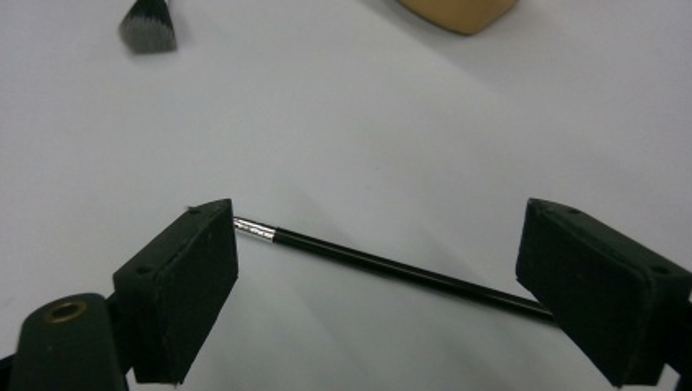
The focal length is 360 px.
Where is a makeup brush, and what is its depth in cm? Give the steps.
Pixel: (147, 35)
Endpoints: (119, 26), (172, 26)
Size in the image = 172 - 119 = 53 px
Physical size ~ 2.5 cm
Depth = focal length * physical size / size in the image = 360 * 2.5 / 53 = 17.0 cm
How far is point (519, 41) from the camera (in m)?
0.183
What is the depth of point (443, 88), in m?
0.167
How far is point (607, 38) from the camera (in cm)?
18.5
